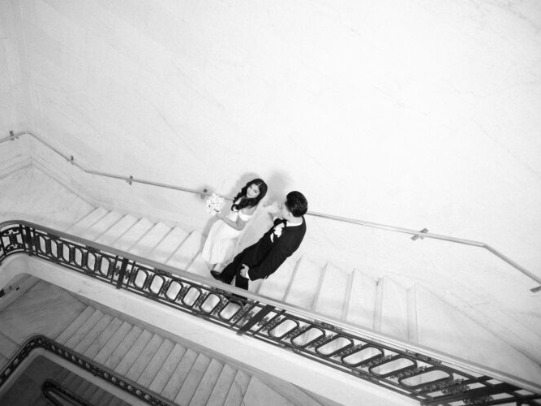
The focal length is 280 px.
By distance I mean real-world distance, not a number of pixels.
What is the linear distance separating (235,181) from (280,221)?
1223 mm

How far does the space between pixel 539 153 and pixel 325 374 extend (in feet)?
10.4

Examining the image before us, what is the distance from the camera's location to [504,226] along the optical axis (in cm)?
321

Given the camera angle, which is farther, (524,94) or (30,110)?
(30,110)

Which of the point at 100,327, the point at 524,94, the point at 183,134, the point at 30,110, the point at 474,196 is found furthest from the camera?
the point at 100,327

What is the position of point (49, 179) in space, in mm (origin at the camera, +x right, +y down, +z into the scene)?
(-4868, -509, 5969)

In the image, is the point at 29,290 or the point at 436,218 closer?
the point at 436,218

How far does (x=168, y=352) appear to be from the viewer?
25.0 feet

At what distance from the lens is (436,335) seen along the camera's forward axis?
3733mm

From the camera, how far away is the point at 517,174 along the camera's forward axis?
9.49 feet

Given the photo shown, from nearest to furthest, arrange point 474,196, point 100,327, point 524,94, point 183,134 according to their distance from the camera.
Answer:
1. point 524,94
2. point 474,196
3. point 183,134
4. point 100,327

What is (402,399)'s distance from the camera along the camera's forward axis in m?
3.15

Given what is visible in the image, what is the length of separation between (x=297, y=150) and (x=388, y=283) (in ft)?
8.12

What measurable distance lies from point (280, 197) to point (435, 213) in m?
1.96

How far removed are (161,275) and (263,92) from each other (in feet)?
8.63

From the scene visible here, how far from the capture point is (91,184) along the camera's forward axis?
18.8 ft

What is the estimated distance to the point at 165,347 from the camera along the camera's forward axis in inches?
304

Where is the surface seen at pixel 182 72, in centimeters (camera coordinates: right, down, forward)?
(-116, -171, 364)

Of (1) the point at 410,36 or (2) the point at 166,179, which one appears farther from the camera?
(2) the point at 166,179

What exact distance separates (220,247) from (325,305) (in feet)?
5.58

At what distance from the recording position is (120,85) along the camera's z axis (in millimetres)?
4102

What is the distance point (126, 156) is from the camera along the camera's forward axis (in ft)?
16.1

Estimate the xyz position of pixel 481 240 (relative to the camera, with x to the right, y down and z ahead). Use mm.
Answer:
(2500, 448, 3425)
